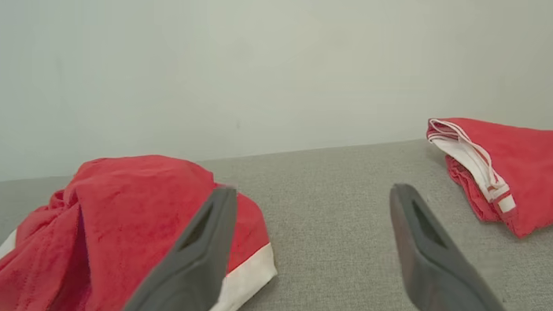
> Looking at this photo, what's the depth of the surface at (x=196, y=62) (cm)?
I'd estimate 65.5 cm.
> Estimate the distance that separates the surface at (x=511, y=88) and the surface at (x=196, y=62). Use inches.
Roughly 20.6 in in a straight line.
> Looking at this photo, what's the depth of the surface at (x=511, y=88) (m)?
The surface at (x=511, y=88) sits about 0.607 m away.
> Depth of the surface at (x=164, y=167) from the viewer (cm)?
The depth is 30.1 cm.
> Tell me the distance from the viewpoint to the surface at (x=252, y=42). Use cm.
It's about 63.4 cm away.
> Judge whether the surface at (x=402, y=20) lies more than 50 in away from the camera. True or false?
False.
